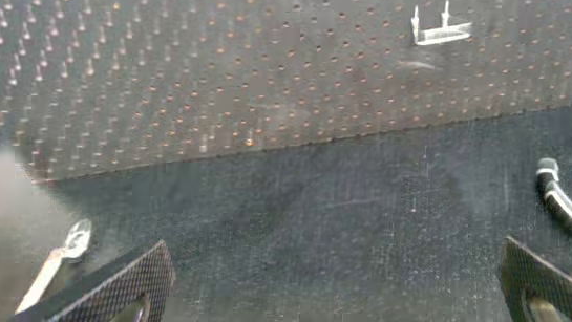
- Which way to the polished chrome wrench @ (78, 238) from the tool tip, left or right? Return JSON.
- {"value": "left"}
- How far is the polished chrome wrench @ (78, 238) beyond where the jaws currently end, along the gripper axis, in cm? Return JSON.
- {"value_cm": 15.2}
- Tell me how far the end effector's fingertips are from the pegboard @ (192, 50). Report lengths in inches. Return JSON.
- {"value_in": 11.1}
